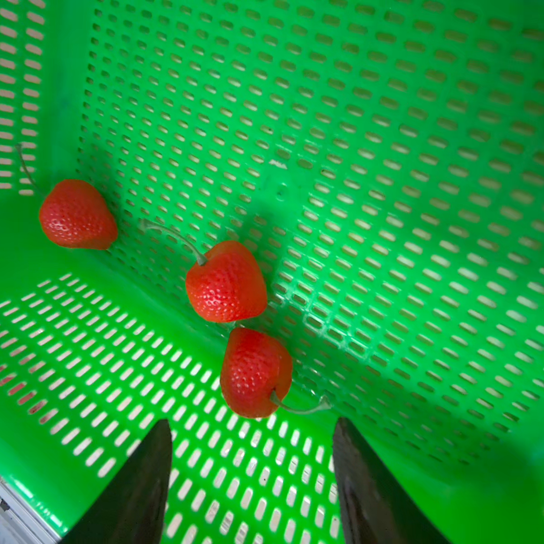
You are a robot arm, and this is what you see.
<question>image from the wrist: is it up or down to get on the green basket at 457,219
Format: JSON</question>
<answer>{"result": "up"}</answer>
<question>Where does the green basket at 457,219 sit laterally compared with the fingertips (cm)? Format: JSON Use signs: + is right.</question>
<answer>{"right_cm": 8.9}</answer>
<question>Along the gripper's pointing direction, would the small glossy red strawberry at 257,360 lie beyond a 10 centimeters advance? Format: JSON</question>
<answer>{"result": false}</answer>
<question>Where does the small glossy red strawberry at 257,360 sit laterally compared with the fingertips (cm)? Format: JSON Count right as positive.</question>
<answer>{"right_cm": 0.5}</answer>
